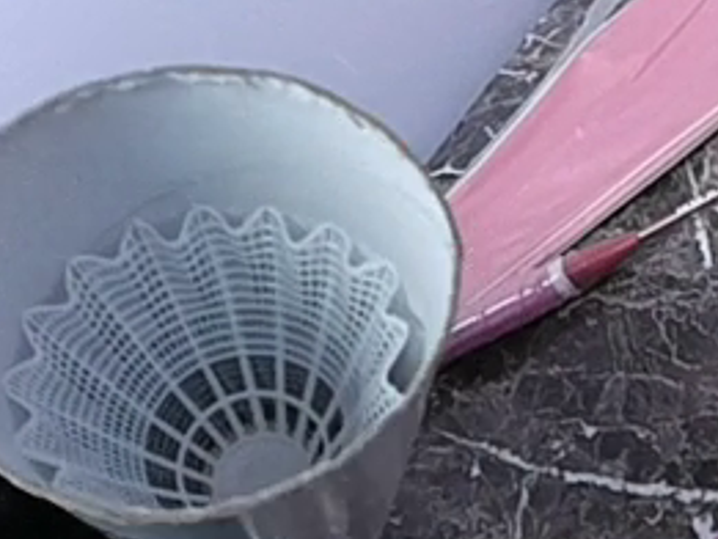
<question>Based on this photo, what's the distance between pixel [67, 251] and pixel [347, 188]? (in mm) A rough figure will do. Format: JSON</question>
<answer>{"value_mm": 45}</answer>
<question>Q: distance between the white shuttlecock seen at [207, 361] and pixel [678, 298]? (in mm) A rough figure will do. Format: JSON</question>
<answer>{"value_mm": 336}</answer>
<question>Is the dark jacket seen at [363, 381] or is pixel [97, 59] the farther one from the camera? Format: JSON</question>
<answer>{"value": null}</answer>
